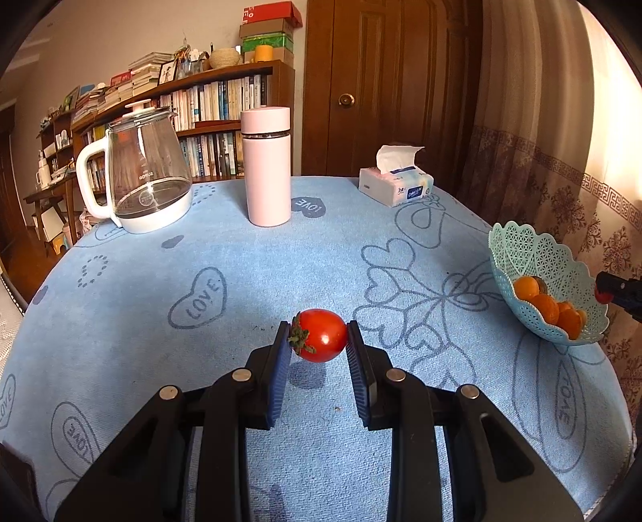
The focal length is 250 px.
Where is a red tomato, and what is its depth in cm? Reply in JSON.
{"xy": [317, 337], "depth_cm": 10.7}
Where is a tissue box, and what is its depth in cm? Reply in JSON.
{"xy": [397, 187], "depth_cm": 38.7}
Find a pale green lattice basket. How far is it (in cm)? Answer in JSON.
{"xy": [520, 252], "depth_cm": 27.9}
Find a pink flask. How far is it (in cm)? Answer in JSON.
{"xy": [266, 125], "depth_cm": 25.3}
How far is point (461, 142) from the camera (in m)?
0.940
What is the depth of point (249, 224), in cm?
34.0
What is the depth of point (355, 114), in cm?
97.4
